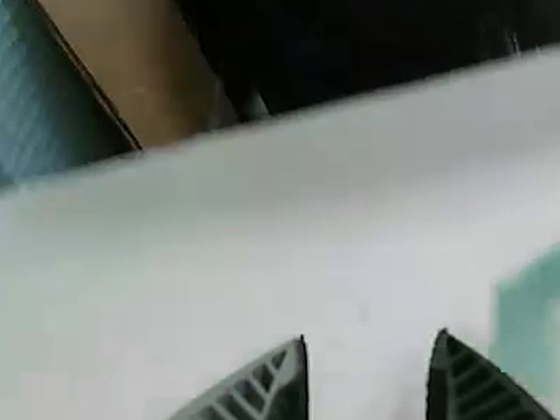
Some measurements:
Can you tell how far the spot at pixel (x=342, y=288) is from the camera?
roughly 36.0 cm
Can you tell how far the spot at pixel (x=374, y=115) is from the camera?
roughly 45.2 cm
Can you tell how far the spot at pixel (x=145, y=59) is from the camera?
roughly 116.4 cm
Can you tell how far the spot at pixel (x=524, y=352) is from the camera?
roughly 29.9 cm
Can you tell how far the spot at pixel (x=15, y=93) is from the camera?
roughly 96.2 cm
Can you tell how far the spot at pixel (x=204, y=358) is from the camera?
roughly 36.0 cm
